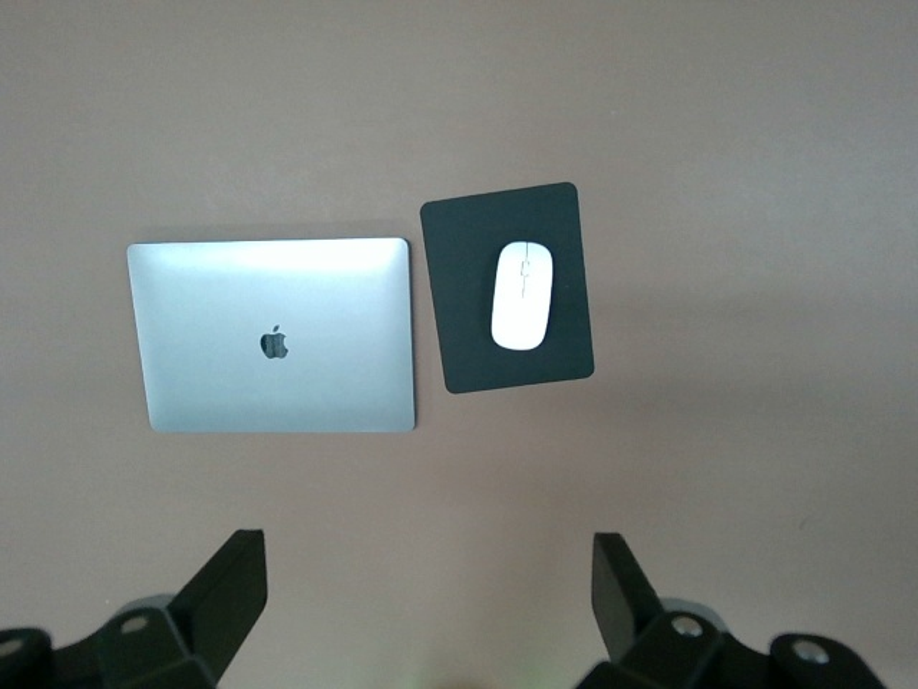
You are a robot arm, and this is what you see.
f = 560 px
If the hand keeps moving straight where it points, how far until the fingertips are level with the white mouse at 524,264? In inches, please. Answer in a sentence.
The along-axis distance from the fingertips to the white mouse at 524,264 works out to 16.1 inches.
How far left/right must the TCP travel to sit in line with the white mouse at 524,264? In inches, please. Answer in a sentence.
The lateral offset of the white mouse at 524,264 from the gripper fingertips is 2.8 inches to the right.
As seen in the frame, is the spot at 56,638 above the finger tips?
No.
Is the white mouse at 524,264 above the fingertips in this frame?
Yes.
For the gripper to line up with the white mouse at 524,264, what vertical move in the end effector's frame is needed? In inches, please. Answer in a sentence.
Relative to where the jaws point in the wrist view, the white mouse at 524,264 is 4.5 inches up.
